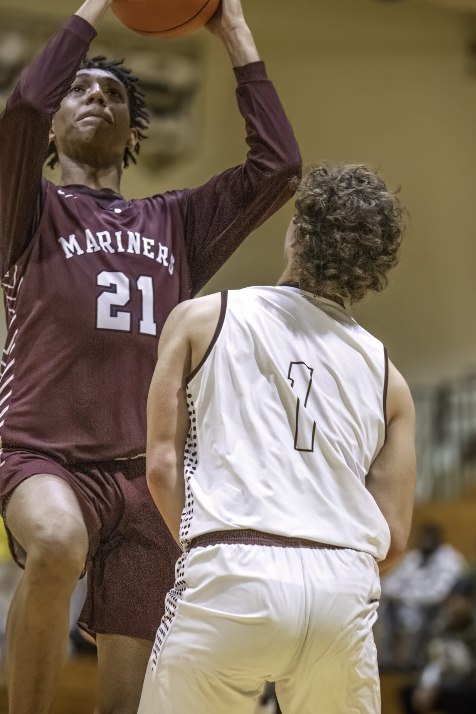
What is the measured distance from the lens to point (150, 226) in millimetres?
7052

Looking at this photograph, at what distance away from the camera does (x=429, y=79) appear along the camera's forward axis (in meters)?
32.6

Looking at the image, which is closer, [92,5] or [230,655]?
[230,655]

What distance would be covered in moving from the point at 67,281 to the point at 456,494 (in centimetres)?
2582

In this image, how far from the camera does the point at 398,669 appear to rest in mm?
20314

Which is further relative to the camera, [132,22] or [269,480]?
[132,22]

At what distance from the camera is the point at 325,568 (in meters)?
5.18

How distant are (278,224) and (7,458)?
64.1 feet

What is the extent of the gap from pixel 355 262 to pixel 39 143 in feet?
3.76

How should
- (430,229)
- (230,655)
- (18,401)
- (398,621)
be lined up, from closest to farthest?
(230,655), (18,401), (398,621), (430,229)

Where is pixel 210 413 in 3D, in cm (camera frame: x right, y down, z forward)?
(-6, 13, 538)

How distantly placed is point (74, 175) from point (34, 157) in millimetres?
764

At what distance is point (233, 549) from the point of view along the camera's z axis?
202 inches

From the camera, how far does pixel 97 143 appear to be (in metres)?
7.13

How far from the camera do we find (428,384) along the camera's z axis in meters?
32.6

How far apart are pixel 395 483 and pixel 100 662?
134cm

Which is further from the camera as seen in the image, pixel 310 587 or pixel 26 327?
pixel 26 327

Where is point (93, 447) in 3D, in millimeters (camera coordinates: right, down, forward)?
(-391, 243, 6561)

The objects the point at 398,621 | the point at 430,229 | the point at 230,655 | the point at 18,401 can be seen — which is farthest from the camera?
the point at 430,229

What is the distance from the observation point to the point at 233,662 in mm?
5015

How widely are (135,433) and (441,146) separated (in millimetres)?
25698

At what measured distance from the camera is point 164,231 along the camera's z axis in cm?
712

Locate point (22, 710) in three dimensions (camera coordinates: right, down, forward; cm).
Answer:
(-55, 89, 612)
